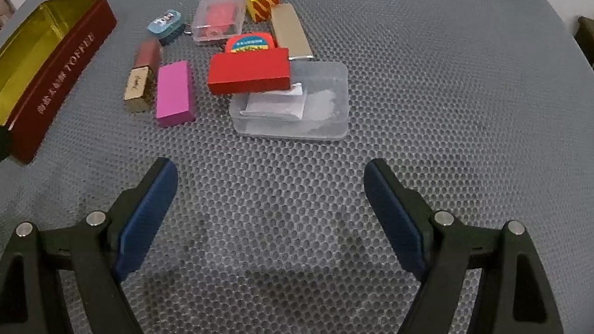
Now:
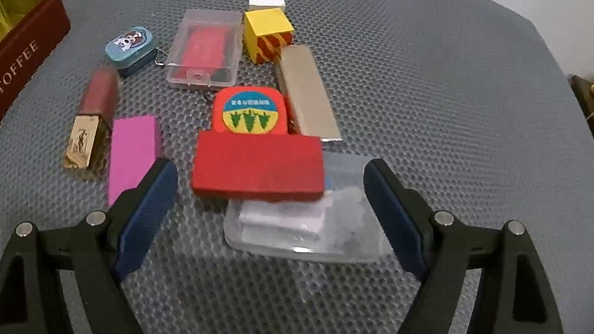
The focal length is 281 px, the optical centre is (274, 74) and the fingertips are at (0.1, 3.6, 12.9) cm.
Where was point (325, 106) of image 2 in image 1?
[302, 38]
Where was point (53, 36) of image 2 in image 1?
[104, 29]
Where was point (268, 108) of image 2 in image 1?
[261, 44]
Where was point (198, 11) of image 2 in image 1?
out of view
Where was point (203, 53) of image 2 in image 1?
[217, 19]
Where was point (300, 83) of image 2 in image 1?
[284, 27]
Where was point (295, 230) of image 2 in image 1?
[283, 117]
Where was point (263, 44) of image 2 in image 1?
[258, 7]
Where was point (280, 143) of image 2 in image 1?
[262, 53]
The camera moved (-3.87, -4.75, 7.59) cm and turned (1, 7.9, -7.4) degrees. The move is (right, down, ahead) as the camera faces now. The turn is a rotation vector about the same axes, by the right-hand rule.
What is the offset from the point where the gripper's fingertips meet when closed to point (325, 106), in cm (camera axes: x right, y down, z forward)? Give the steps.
Match in image 1: (302, 38)
Lens distortion: small
Without the rotation = (302, 38) rotated by (-1, -7.9, 7.4) degrees = (267, 45)
Disparity in y = 45 − 106 = -61 px
Pixels from centre = 45 − 74 = -29 px
Depth = (focal length × move down − pixels from centre × move ahead) ÷ disparity = (281 × (-4.75) − (-29) × 7.59) ÷ (-61) = (-1334.75 − (-220.11)) ÷ (-61) = -1114.64 ÷ (-61) = 18.3 cm
Right of the camera = (x − centre x) × depth ÷ focal length = (325 − 274) × 18.3 ÷ 281 = 3.3 cm
Down from the camera = (y − centre y) × depth ÷ focal length = (106 − 74) × 18.3 ÷ 281 = 2.1 cm
From the fingertips = (right, down, depth) − fingertips = (3.3, 2.1, 18.3) − (0.1, 3.6, 12.9) = (3.2, -1.5, 5.4) cm
Is that point where the fingertips would close? no
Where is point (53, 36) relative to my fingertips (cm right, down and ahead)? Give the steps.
Match in image 1: (104, 29)
Lens distortion: too large to triangulate
Depth by eye ≈ 20.7 cm
Right of the camera ≈ -21.4 cm
Down from the camera ≈ -3.7 cm
From the fingertips = (right, down, depth) − fingertips = (-21.4, -3.7, 20.7) − (0.1, 3.6, 12.9) = (-21.5, -7.3, 7.8) cm
Is that point where the fingertips would close? no
